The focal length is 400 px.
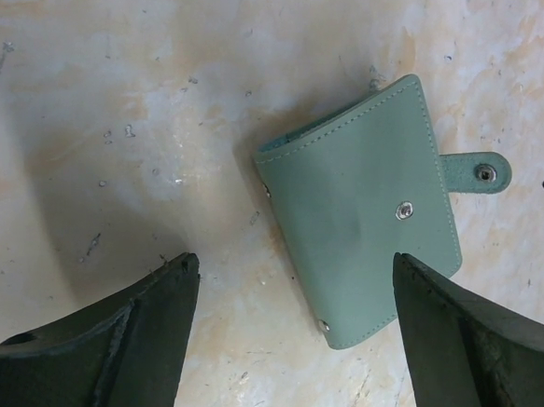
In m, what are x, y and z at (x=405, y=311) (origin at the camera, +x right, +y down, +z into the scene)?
(0.044, 0.036, 0.130)

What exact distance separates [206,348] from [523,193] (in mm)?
254

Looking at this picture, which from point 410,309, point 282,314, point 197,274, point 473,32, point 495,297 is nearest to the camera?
point 410,309

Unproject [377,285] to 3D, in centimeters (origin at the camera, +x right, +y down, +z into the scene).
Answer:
(4.8, 3.7, 18.1)

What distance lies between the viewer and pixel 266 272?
0.577 ft

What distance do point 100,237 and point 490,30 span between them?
0.237m

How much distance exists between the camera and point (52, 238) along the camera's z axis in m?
0.129

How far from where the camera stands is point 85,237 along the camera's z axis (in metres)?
0.134

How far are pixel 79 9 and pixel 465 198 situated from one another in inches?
8.88

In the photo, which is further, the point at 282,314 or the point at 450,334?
the point at 282,314

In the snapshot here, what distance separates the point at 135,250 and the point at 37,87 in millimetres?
59

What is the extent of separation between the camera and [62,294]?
0.133 metres

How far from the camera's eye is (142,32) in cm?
13.2

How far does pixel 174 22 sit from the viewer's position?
137 millimetres

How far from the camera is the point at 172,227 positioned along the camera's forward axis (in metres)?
0.149

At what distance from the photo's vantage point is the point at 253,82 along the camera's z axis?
0.156 meters

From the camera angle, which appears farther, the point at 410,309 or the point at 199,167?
the point at 199,167

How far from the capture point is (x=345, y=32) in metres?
0.175

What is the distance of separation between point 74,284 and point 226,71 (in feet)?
0.297

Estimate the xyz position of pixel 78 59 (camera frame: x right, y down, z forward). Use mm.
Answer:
(-58, -43, 124)

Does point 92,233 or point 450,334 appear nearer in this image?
point 450,334

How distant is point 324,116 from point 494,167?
0.085 m

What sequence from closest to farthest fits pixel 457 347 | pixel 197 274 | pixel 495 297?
1. pixel 457 347
2. pixel 197 274
3. pixel 495 297
